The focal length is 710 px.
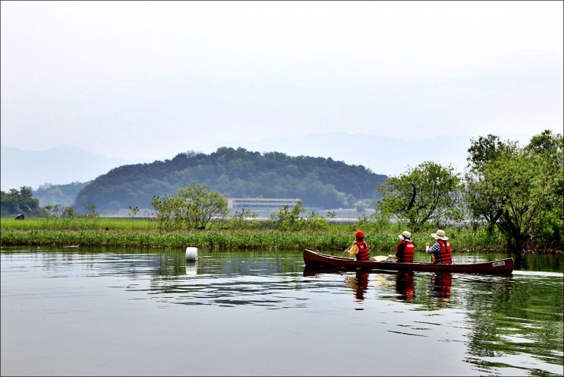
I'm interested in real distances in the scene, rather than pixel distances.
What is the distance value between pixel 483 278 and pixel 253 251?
17.7 meters

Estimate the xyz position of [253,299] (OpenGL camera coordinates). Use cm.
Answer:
(-85, -328, -2103)

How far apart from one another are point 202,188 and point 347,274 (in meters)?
35.0

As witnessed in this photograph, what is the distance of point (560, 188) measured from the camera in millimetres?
53219

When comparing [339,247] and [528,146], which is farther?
[528,146]

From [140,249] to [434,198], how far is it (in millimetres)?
24918

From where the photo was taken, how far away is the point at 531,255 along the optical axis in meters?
46.5

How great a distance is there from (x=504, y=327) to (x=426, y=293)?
654 centimetres

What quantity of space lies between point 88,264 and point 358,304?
1576 cm

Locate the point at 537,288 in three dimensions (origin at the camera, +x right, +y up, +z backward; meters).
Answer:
(9.00, -3.52, -25.17)

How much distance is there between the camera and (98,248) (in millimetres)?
43312

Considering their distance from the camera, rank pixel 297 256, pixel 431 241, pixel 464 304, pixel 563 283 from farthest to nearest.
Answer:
pixel 431 241, pixel 297 256, pixel 563 283, pixel 464 304

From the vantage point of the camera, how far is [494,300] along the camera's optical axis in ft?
70.3

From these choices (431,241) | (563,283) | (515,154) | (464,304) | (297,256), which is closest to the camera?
(464,304)

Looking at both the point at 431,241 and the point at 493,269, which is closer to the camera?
the point at 493,269

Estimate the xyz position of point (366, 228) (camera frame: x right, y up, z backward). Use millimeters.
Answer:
(6395, -3025, -54125)

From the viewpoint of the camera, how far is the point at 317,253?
30859mm

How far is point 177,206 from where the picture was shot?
5406cm

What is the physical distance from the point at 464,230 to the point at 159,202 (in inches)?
882

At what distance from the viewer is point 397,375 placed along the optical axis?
12.4 meters

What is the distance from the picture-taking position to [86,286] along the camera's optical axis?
78.5 ft

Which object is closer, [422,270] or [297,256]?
[422,270]

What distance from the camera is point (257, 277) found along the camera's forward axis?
27656 millimetres
